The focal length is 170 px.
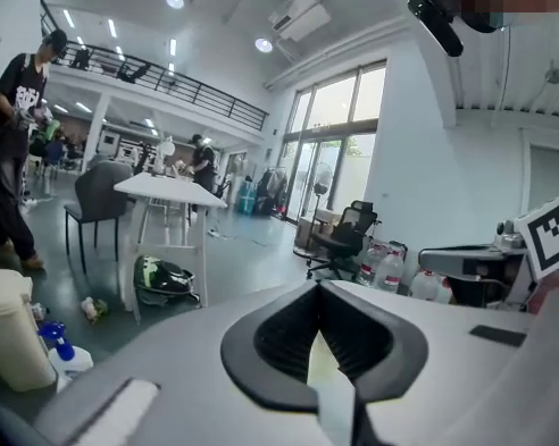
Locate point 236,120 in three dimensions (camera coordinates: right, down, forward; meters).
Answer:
(-1.530, -3.324, 5.132)

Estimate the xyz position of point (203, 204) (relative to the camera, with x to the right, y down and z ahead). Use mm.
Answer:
(-434, -96, 973)

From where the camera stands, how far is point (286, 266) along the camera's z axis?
6.973 feet

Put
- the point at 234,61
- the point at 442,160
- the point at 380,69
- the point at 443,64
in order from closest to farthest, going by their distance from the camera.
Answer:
the point at 443,64 → the point at 442,160 → the point at 380,69 → the point at 234,61

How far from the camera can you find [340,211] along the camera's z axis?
10.982 ft

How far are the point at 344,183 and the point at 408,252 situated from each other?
6.163 feet

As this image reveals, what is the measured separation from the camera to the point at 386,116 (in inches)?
87.42

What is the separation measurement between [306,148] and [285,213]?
1889mm

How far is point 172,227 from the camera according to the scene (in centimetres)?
250.0

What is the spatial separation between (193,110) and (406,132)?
549.1 cm

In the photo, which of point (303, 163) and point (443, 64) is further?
point (303, 163)

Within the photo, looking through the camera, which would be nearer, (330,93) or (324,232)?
(324,232)

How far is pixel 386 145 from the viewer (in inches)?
89.05

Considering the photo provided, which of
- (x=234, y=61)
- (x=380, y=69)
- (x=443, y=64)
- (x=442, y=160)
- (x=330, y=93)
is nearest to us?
(x=443, y=64)

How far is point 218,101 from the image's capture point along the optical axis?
4739mm

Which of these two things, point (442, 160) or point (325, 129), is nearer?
point (442, 160)

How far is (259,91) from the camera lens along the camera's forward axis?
5.168m

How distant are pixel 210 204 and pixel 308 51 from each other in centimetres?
578.1

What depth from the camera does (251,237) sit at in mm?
2886

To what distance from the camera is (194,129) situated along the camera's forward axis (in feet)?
18.391

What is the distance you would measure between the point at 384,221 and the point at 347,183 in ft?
4.048

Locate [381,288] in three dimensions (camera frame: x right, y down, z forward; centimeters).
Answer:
(107.4, 76.2, 164.6)

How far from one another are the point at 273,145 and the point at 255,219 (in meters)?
2.507
